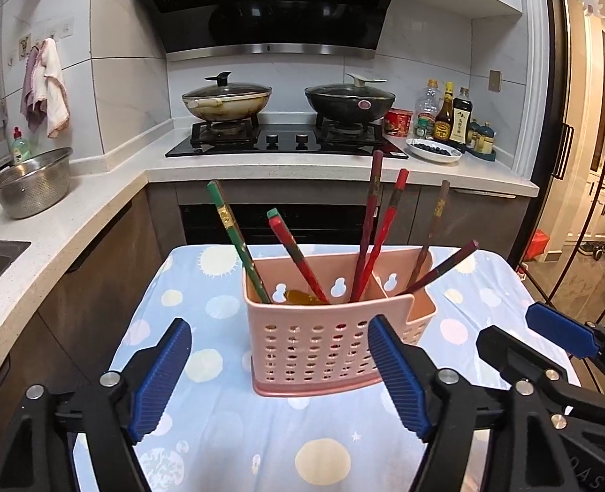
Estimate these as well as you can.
Operator: Would the stove seen at (282, 141) be farther from the viewpoint than the brown chopsticks seen at (432, 233)?
Robot: yes
Operator: The counter seen at (89, 200) is how far from the camera?
Robot: I'd estimate 21.3 in.
Operator: Say whether the pink utensil basket seen at (324, 345) is located less than 20 in from the camera that shot this.
Robot: yes
Operator: How far away from the viewer does the tablecloth seen at (230, 444) sit?
Robot: 9.1 in.
Operator: Depth reading at the point at (404, 396)?
Robot: Depth: 3.1 in.
Operator: Distance between the stove seen at (282, 141) and the brown chopsticks seen at (432, 233) please
Robot: My estimate is 29.3 in.
Operator: I need to know if the point at (488, 189) is closer than 50 in to the camera.
Robot: yes
Operator: Need to know how much deeper the point at (435, 90) is than the point at (288, 273).
Robot: by 31.5 in
